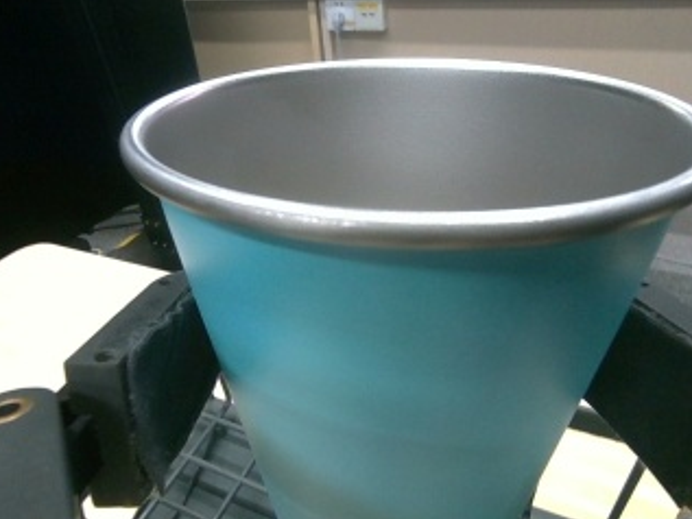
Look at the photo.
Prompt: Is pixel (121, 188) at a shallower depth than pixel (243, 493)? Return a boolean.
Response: False

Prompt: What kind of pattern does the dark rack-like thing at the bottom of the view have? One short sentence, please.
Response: It has a grid of crossing bars with open gaps between them.

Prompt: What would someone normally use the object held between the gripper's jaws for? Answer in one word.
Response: Drinking

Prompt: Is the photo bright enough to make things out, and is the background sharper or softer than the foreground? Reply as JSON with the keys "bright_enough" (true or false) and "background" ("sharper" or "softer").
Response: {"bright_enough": true, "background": "softer"}

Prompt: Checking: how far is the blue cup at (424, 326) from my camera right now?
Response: 5.0 centimeters.

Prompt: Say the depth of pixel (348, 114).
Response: Roughly 11.5 centimeters from the viewpoint.

